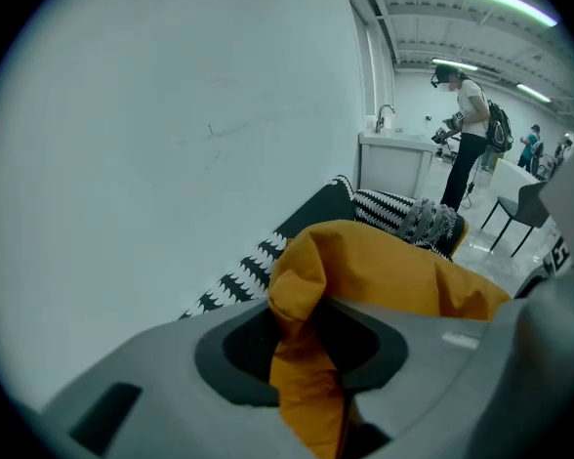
estimated depth of the point at (275, 229) (cm) = 43.3
distance from camera to the point at (417, 229) (cm) = 53.1
camera range to the point at (247, 195) (cm) = 34.8
the point at (242, 247) depth from viewpoint (cm) = 37.4
greater camera distance (the point at (305, 161), the point at (192, 156)) = point at (305, 161)
